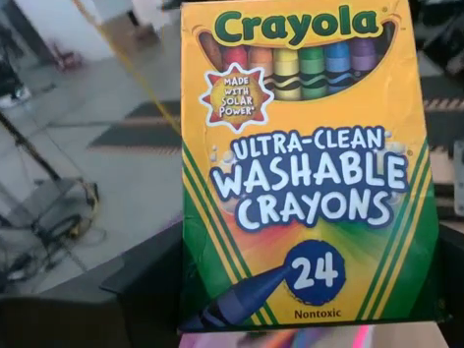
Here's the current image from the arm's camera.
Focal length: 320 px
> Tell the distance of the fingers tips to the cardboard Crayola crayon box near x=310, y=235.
1.0 in.
